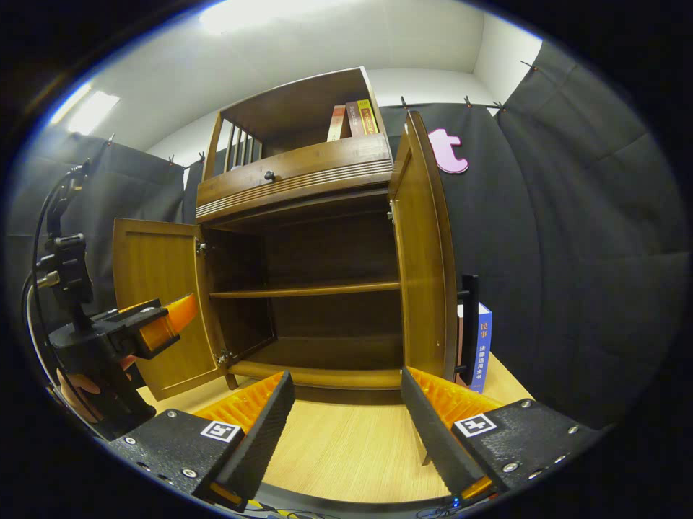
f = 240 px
**What's the as-the-crow-flies distance from the spot at pixel 442,360 to the blue book @ 482,345?**
about 14.3 in

**The spot at pixel 175,131 from the spot at pixel 268,277, distance?**
about 96.5 in

**Which one is more in the foreground, the blue book @ 482,345 or the spot at pixel 224,383?**
the blue book @ 482,345

**Is the distance from the camera to the spot at pixel 442,360 greater than the distance to the spot at pixel 386,170? (Y/N)**
N

**Tell me if the spot at pixel 268,277 is beyond 20 in from the camera. (Y/N)**
Y

